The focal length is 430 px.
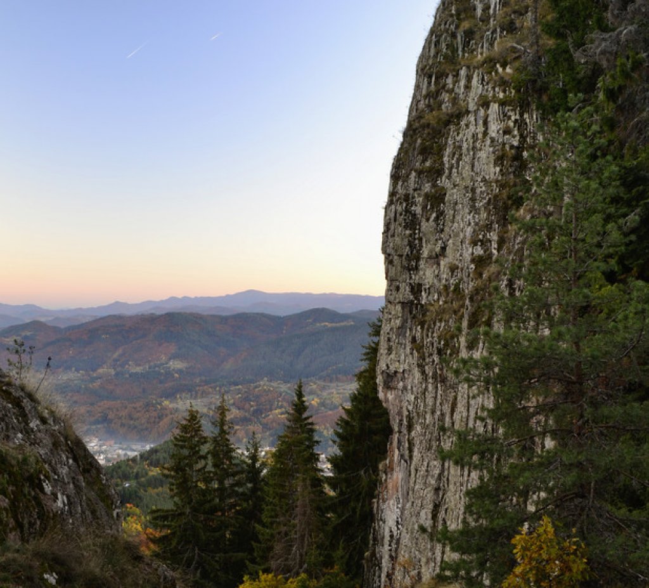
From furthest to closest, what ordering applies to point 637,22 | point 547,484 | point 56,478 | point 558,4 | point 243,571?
point 243,571, point 558,4, point 637,22, point 56,478, point 547,484

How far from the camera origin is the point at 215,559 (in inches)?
923

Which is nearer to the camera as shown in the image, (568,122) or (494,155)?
(568,122)

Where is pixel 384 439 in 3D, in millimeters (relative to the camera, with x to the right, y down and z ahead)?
(3304, 8042, 23859)

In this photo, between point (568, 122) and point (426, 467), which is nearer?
point (568, 122)

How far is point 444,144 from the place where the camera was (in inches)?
763

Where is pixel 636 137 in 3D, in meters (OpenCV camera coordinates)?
(8.22, -4.13, 11.41)

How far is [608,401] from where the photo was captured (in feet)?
24.7

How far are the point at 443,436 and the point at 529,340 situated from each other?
11081mm

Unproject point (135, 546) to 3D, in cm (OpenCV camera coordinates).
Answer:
(-404, 539, 924)

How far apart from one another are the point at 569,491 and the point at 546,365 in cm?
231

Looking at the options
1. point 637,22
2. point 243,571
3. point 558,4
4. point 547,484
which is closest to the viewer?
point 547,484

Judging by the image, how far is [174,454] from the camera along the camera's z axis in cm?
2322

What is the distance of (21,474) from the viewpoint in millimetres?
7547

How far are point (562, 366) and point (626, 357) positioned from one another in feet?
3.83

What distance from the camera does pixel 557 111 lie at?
15039 mm

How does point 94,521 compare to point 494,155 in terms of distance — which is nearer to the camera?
point 94,521

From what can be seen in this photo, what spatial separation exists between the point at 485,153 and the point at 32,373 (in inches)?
680

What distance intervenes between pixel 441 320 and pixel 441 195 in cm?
553

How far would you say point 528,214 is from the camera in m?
14.6

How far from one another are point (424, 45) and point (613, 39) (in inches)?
503

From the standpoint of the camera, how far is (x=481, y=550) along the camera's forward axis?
7.68 m

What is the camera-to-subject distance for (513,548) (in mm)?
7430
